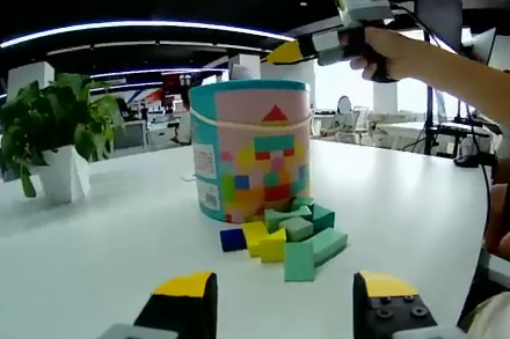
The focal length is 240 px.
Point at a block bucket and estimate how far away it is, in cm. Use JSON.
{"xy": [248, 124], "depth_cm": 31.0}
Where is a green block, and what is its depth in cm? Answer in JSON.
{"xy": [298, 263], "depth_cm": 23.1}
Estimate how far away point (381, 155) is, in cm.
79.4
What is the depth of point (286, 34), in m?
4.884
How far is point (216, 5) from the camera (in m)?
3.328
